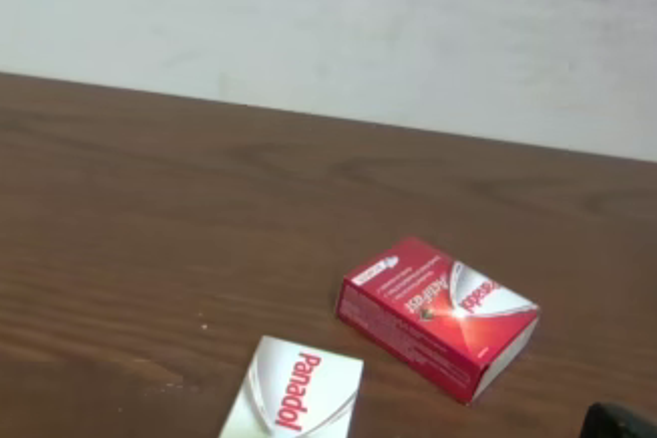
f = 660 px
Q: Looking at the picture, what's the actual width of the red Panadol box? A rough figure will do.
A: roughly 9 centimeters
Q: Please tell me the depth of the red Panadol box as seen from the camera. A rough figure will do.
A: Estimated at 34 centimeters.
